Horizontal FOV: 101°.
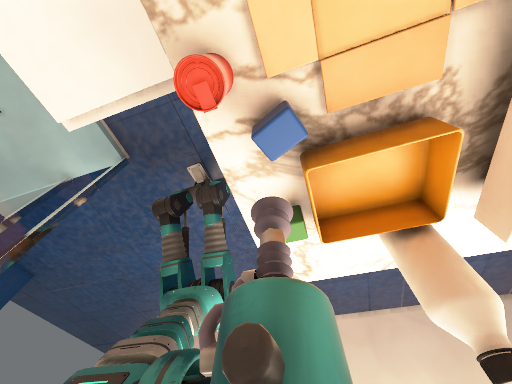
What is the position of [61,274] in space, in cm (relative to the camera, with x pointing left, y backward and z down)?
(180.0, -195.3, 76.3)

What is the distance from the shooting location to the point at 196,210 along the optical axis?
1.473 metres

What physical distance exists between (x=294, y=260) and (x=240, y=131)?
0.875 feet

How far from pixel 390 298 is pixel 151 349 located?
2.278 metres

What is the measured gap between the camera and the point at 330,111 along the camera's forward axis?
0.241 meters

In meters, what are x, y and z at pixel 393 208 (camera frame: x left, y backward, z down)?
(-0.206, -0.315, 0.025)

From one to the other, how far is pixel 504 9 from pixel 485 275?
2.498 m

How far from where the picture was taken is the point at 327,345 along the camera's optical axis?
0.055 metres

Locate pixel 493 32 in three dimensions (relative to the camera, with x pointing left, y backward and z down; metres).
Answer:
(-0.230, -0.205, -0.155)

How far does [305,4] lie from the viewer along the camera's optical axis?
0.190 metres

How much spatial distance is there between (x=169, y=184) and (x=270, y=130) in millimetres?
1269

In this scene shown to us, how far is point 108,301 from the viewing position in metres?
2.203

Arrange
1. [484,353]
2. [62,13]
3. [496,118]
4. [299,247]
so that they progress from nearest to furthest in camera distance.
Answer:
[484,353] → [496,118] → [299,247] → [62,13]

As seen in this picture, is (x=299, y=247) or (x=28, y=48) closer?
(x=299, y=247)

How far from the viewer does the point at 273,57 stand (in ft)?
0.701

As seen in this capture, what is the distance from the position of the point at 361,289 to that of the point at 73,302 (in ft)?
9.627

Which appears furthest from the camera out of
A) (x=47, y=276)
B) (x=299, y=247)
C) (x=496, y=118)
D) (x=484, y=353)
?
(x=47, y=276)

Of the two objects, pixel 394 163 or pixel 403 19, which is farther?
pixel 394 163

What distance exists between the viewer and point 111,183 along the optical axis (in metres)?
1.365

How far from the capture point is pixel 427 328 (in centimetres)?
191.1

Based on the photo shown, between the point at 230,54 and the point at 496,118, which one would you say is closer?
the point at 230,54

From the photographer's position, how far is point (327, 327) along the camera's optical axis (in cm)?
6.0

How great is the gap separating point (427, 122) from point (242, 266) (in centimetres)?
175.8
